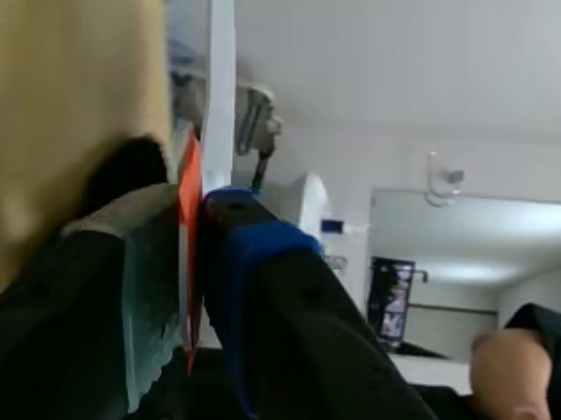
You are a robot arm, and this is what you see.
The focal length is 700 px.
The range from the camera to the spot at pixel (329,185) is 8.8 feet.
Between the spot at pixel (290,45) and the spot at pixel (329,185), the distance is 2.6 feet.
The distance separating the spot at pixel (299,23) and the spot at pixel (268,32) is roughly 0.4 feet.
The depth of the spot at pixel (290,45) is 6.6 feet.
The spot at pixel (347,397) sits 0.2 feet from the camera.
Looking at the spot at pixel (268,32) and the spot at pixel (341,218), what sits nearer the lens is the spot at pixel (268,32).
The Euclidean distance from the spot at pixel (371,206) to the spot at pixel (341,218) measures 0.4 feet.
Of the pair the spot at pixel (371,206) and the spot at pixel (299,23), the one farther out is the spot at pixel (371,206).
